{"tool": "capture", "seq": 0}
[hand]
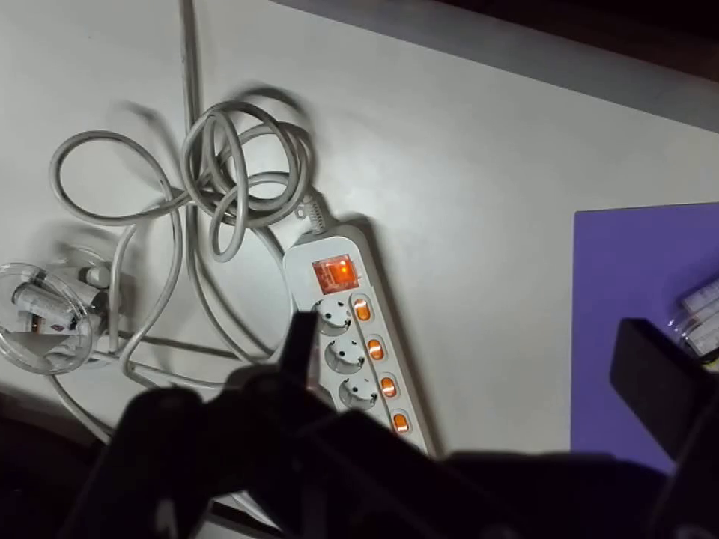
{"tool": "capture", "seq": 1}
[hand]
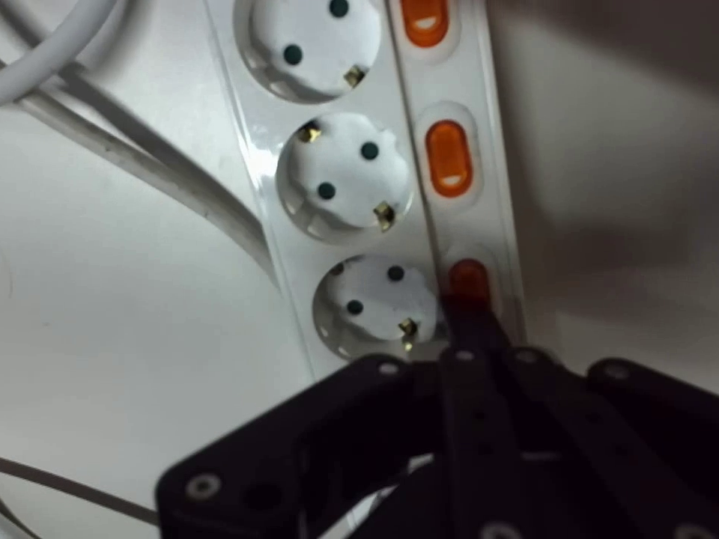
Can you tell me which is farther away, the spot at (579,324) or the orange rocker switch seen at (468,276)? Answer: spot at (579,324)
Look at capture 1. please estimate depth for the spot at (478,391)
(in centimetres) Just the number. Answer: 10.6
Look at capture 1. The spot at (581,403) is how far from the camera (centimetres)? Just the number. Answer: 10.2
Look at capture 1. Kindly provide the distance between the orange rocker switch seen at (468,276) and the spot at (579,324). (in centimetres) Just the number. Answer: 7.3
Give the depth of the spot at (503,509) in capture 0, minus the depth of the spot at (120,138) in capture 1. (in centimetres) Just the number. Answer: -12.4
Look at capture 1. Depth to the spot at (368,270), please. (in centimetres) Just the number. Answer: 17.5
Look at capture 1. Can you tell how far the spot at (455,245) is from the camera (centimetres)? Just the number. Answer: 16.7
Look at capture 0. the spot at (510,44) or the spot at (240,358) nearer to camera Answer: spot at (510,44)
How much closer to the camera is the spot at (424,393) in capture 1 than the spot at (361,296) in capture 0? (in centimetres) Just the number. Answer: 37.6
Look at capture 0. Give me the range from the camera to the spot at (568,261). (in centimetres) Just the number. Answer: 48.7
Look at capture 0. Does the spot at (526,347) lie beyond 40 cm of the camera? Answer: yes
